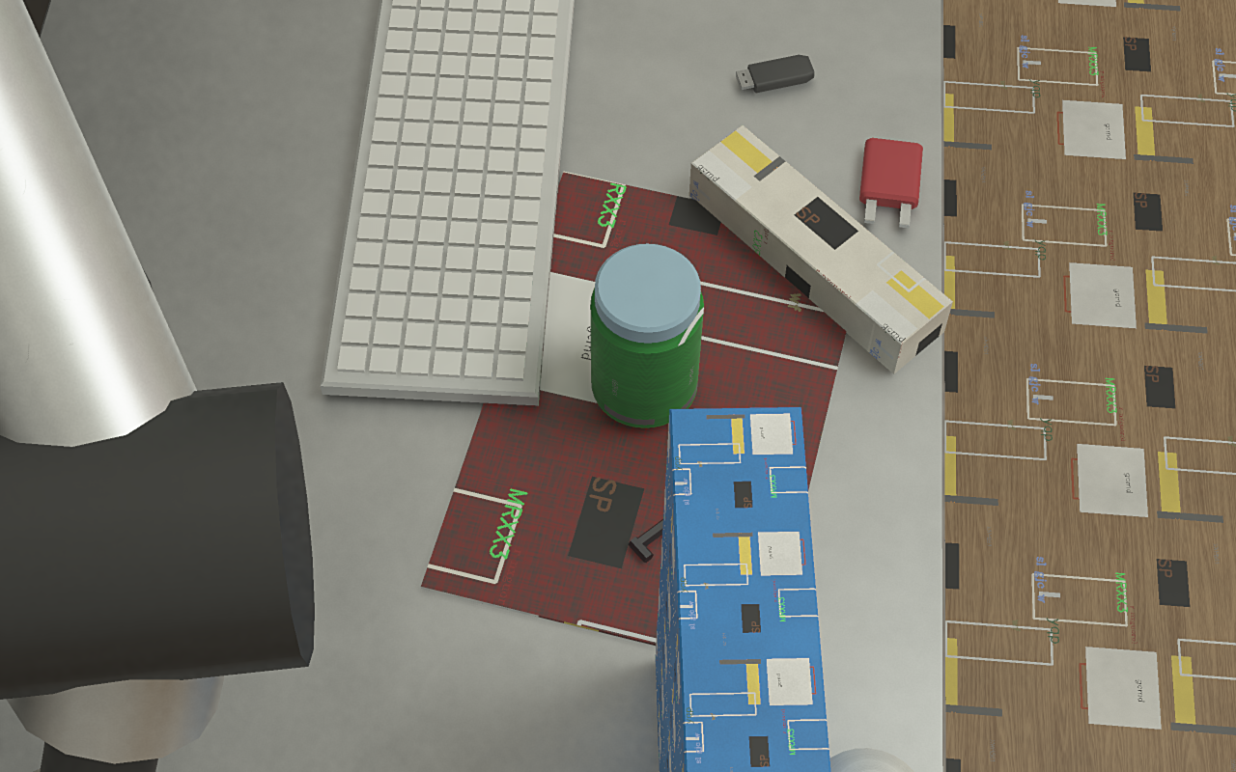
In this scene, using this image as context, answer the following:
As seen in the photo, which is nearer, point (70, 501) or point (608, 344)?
point (70, 501)

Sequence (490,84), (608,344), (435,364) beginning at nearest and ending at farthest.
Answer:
(608,344)
(435,364)
(490,84)

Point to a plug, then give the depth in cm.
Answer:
[890,177], 124.5 cm

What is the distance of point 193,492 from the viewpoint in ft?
2.07

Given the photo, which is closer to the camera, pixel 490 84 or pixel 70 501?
pixel 70 501

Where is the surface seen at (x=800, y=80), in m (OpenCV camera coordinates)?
(0.121, -0.203, 1.295)

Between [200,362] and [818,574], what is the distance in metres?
0.40

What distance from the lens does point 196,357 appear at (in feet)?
3.90

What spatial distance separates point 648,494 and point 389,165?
279 millimetres

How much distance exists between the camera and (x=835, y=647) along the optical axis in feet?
3.59

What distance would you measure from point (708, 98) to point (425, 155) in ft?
0.64

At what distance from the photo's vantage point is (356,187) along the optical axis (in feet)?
4.05

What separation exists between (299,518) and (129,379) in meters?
0.08

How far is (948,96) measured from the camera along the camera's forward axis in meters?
2.34

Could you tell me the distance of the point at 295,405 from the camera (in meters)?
1.17

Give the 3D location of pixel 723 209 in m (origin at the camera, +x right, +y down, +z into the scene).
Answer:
(0.066, -0.111, 1.227)

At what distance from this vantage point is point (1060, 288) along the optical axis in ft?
7.21

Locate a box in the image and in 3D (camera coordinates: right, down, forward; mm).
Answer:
[820, 248], at (123, -84, 1189)

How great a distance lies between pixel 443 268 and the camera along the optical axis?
120.3 centimetres
